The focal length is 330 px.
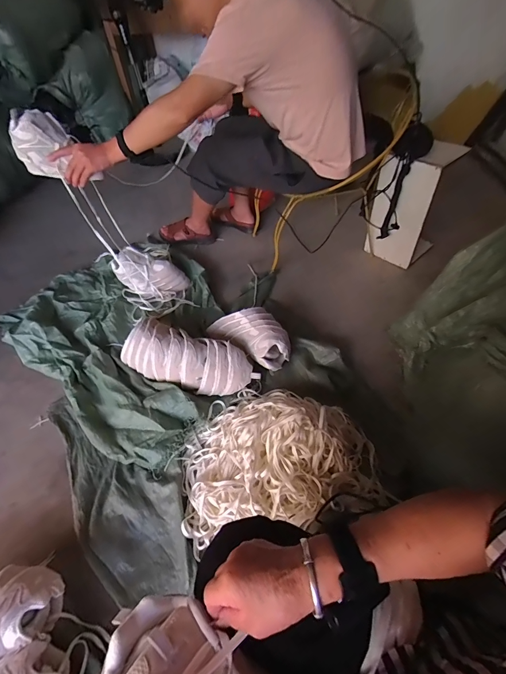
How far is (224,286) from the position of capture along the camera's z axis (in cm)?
140.2

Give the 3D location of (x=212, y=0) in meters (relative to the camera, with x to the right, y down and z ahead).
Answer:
(-0.106, -0.878, 0.854)

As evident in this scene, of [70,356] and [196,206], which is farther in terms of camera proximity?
[196,206]

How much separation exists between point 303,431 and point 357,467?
192mm

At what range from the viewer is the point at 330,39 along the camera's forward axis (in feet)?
2.87

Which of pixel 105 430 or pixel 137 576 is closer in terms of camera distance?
pixel 137 576

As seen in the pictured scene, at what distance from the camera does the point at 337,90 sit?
93.0 centimetres

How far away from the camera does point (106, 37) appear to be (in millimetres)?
2083

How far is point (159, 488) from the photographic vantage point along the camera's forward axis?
0.84m

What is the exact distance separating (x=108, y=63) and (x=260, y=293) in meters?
2.02

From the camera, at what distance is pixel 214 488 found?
2.565 ft

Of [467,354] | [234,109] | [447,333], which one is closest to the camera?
[467,354]

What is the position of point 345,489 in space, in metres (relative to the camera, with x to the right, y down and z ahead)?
(0.228, 0.375, 0.806)

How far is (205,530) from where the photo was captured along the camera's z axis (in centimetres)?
77.4

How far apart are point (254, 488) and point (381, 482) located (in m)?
0.34

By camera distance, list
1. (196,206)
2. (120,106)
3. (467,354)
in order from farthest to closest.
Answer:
(120,106) > (196,206) > (467,354)

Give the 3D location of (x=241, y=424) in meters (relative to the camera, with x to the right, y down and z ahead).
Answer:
(-0.030, 0.226, 0.846)

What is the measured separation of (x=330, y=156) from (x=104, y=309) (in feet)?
3.27

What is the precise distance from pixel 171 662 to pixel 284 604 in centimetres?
12.2

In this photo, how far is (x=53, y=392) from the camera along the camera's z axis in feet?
3.51

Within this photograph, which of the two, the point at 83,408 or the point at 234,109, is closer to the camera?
the point at 83,408

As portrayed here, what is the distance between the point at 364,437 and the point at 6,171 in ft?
7.61

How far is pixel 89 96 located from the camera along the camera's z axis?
2162 millimetres
